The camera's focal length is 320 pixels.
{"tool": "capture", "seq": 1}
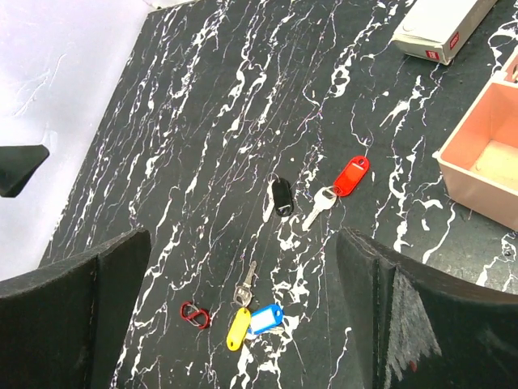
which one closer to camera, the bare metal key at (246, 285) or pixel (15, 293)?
pixel (15, 293)

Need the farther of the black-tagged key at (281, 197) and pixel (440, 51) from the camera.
black-tagged key at (281, 197)

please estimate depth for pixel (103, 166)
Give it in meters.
0.653

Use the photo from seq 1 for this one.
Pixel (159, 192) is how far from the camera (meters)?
0.518

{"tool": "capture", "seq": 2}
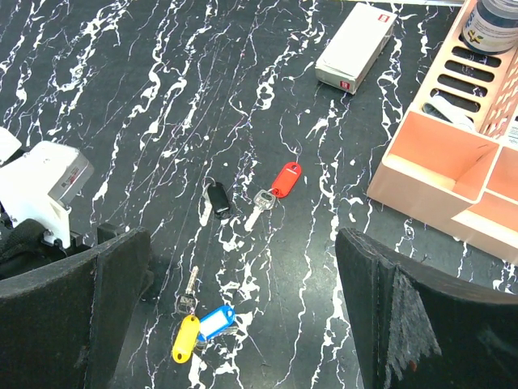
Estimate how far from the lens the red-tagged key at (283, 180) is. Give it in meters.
0.380

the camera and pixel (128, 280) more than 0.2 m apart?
No.

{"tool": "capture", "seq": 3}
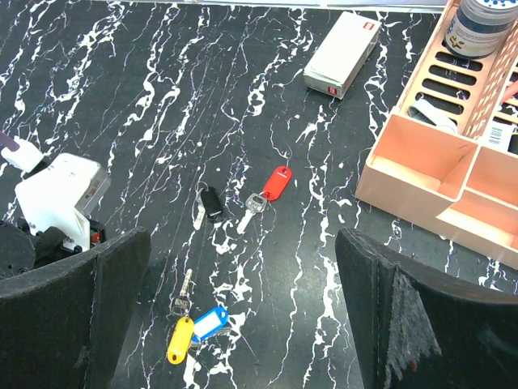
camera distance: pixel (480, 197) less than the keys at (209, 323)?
Yes.

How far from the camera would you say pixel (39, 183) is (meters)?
0.236

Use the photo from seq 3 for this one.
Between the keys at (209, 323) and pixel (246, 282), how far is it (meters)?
0.060

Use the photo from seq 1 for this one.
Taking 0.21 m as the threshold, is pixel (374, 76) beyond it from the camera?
Yes.

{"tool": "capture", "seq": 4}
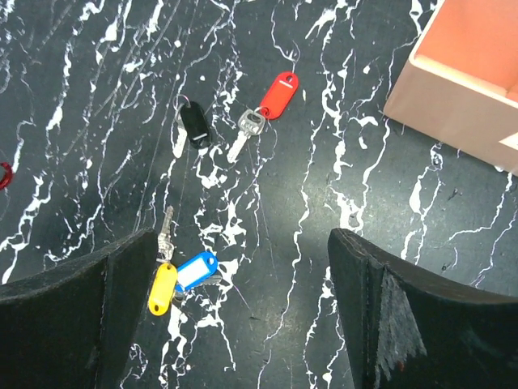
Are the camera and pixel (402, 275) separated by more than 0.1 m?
No.

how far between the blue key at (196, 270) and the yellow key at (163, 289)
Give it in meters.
0.037

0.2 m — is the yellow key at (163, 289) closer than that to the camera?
No.

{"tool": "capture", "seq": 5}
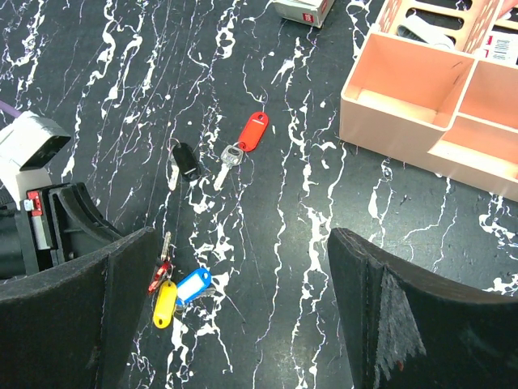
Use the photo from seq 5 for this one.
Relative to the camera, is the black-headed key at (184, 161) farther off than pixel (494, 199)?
Yes.

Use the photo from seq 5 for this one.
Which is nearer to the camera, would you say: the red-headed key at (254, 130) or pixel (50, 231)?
pixel (50, 231)

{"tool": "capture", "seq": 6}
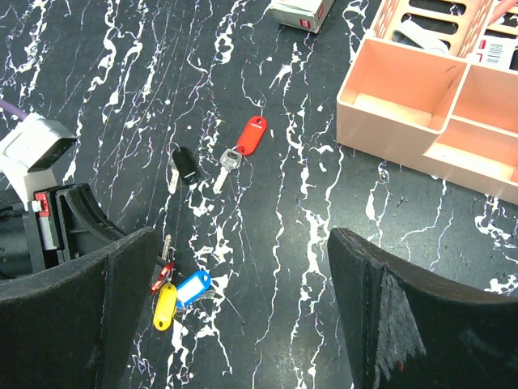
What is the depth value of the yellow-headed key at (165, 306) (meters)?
0.335

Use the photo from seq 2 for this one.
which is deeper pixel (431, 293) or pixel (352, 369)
pixel (352, 369)

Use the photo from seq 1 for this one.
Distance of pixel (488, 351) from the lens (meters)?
0.057

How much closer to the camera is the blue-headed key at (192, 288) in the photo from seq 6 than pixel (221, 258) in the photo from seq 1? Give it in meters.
0.069

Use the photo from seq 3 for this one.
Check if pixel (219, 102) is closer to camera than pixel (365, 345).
No.

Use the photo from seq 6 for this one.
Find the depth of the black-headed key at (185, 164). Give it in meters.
0.368

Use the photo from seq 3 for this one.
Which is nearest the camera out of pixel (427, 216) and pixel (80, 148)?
pixel (427, 216)

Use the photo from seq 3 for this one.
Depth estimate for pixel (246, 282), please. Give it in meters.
0.359

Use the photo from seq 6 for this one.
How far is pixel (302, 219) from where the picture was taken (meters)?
0.329

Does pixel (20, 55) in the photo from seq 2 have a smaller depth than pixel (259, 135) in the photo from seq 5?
No.

